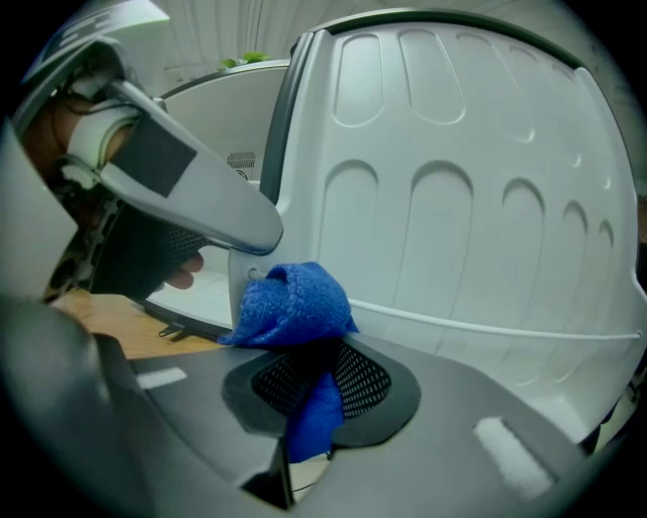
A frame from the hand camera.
Seen from the camera, the white plastic fridge door at pixel 455,224 lies at a depth of 3 inches.
Measured in 3D, the distance from the spot at 375,328 to the white plastic fridge door at pixel 455,224 is 3 inches.
Measured from the camera, the closer of the spot at 255,303 and the spot at 351,228 is the spot at 255,303.
In this image, the depth of the spot at 375,328 is roughly 4 inches.
The z-distance from the camera to the spot at 369,125 is 4 inches.
